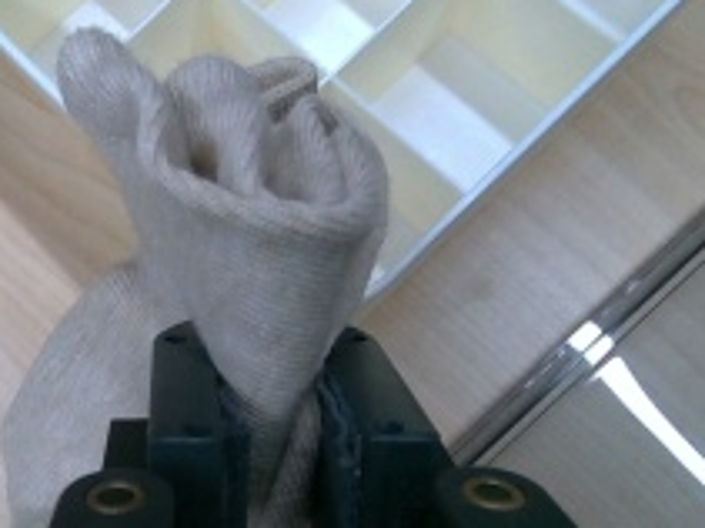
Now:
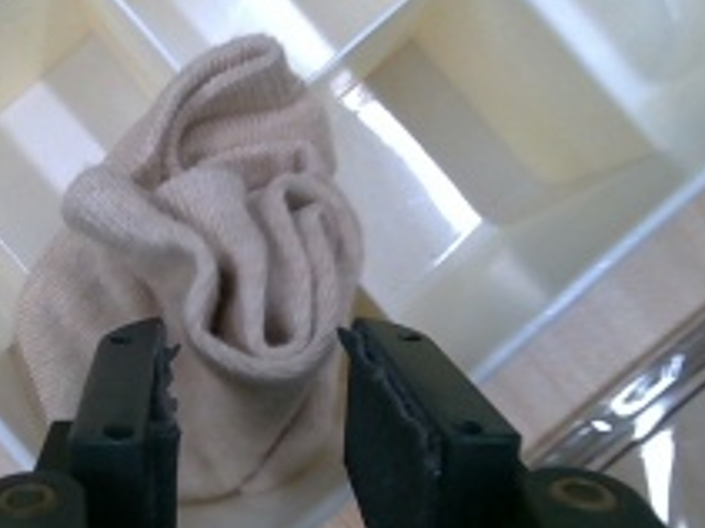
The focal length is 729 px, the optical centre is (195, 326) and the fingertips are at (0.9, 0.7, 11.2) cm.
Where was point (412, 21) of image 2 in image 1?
[443, 13]
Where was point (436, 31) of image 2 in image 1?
[463, 19]
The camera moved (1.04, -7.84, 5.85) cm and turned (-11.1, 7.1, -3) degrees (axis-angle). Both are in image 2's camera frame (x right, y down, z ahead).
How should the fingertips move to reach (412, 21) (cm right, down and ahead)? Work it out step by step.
In image 1: (443, 13)
Lens distortion: small
With the camera's turn undone = (443, 13) rotated by (11.1, -7.1, 3) degrees = (387, -143)
Shift in y = -143 - 21 = -164 px
Pixels from centre = -143 - 326 = -469 px
Depth = (focal length * move down - pixels from centre * move ahead) / shift = (729 * (-7.84) - (-469) * 5.85) / (-164) = (-5715.36 - (-2743.65)) / (-164) = -2971.71 / (-164) = 18.1 cm
Right of the camera = (x - centre x) * depth / focal length = (412 - 195) * 18.1 / 729 = 5.4 cm
Down from the camera = (y - centre y) * depth / focal length = (21 - 326) * 18.1 / 729 = -7.6 cm
Offset = (right, down, depth) - fingertips = (5.4, -7.6, 18.1) - (0.9, 0.7, 11.2) = (4.5, -8.3, 6.9) cm
If I closed now, would that point be between the fingertips? no
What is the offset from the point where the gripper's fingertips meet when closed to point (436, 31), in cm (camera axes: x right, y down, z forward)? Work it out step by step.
In image 1: (463, 19)
Lens distortion: small
With the camera's turn undone = (463, 19) rotated by (11.1, -7.1, 3) degrees = (407, -133)
Shift in y = -133 - 31 = -164 px
Pixels from centre = -133 - 326 = -459 px
Depth = (focal length * move down - pixels from centre * move ahead) / shift = (729 * (-7.84) - (-459) * 5.85) / (-164) = (-5715.36 - (-2685.15)) / (-164) = -3030.21 / (-164) = 18.5 cm
Right of the camera = (x - centre x) * depth / focal length = (436 - 195) * 18.5 / 729 = 6.1 cm
Down from the camera = (y - centre y) * depth / focal length = (31 - 326) * 18.5 / 729 = -7.5 cm
Offset = (right, down, depth) - fingertips = (6.1, -7.5, 18.5) - (0.9, 0.7, 11.2) = (5.2, -8.2, 7.3) cm
If I closed now, would that point be between the fingertips? no
